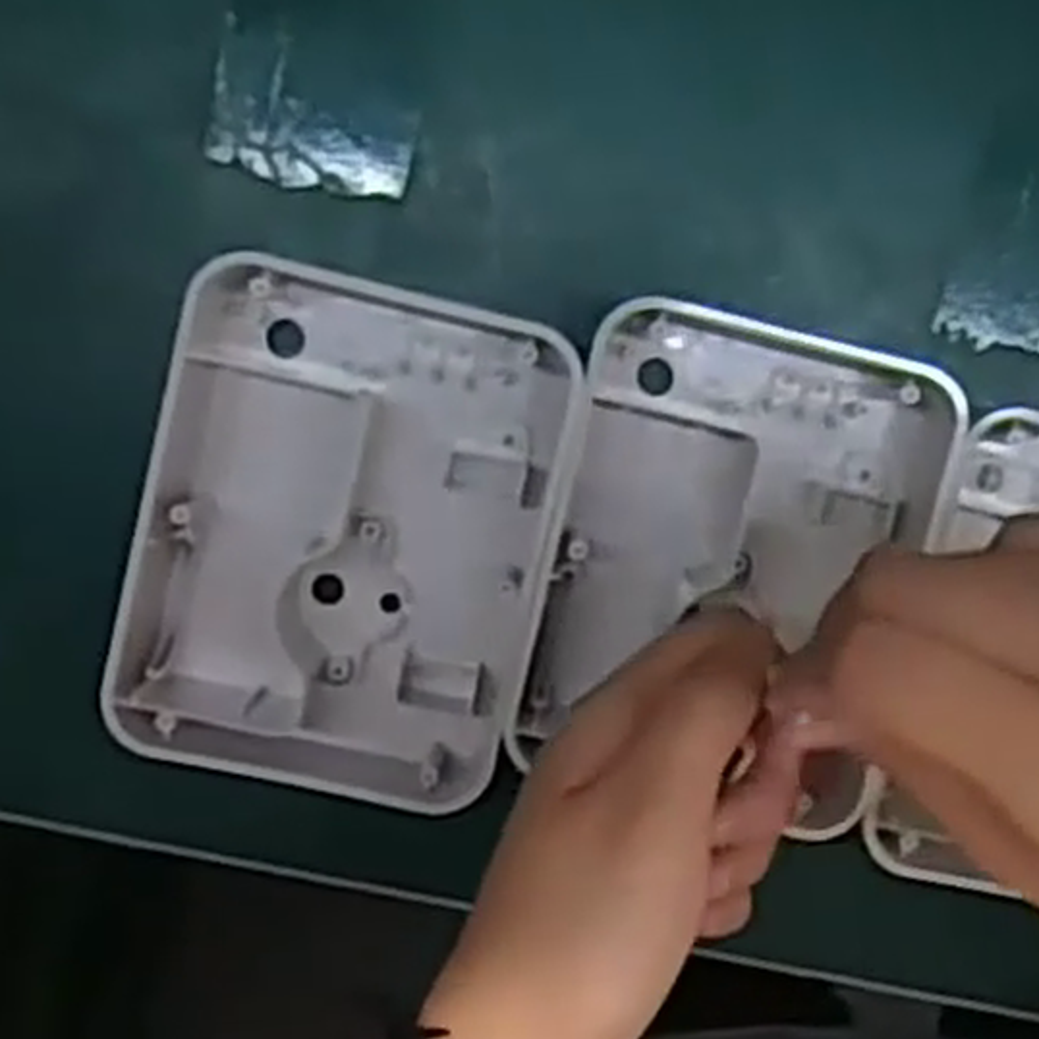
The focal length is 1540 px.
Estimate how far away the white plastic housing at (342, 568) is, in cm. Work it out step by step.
Edge pixels: (399, 287), (292, 786)
Actual size ≈ 13.3 cm
Size in the image = √((399 − 292)² + (786 − 287)²) = 510 px
Distance = focal length × actual size / size in the image = 1540 × 13.3 / 510 = 40.2 cm
